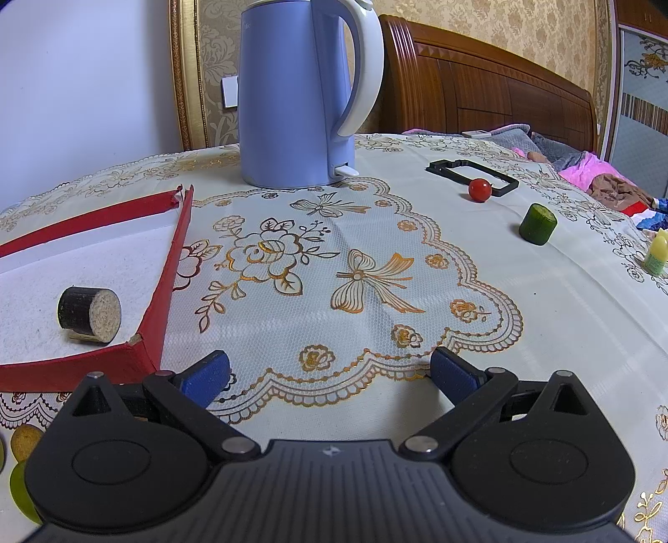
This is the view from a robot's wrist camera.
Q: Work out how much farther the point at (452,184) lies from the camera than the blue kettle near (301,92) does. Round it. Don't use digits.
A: eight centimetres
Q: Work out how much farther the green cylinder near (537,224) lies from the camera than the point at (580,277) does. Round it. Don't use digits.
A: three centimetres
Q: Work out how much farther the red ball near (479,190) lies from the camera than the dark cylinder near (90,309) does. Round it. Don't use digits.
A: seventeen centimetres
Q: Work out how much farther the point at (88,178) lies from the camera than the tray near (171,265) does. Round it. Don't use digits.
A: thirty centimetres
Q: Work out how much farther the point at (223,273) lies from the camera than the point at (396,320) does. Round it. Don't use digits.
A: four centimetres
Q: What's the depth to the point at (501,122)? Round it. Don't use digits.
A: one hundred three centimetres
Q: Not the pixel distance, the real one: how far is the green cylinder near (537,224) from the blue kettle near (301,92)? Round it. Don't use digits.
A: twenty-seven centimetres
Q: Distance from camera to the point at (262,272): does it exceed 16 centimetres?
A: yes
